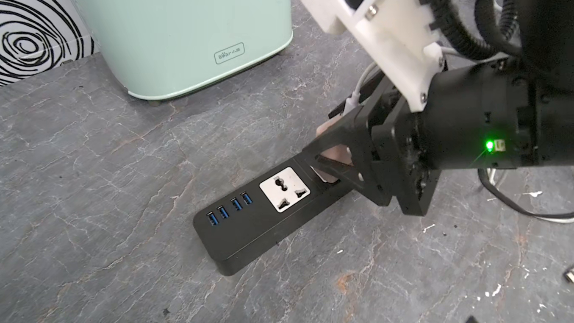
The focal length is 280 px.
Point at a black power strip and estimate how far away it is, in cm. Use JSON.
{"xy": [241, 225], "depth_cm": 23.2}
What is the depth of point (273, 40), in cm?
37.0
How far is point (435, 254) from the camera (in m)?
0.264
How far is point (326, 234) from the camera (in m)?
0.266
